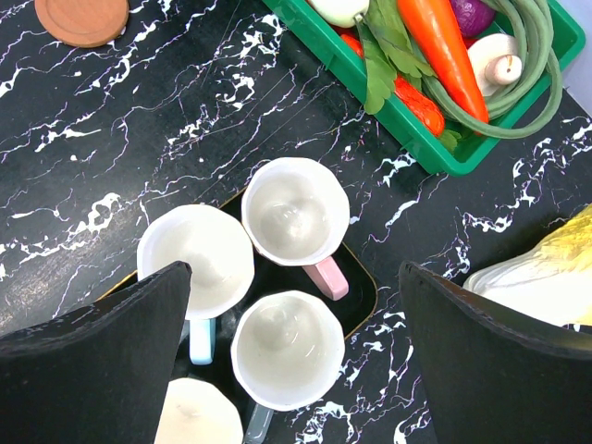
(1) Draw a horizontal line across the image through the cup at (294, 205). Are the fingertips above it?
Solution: no
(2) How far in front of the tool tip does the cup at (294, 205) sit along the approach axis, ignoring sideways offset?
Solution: 4.7 inches
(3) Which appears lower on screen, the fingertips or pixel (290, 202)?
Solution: the fingertips
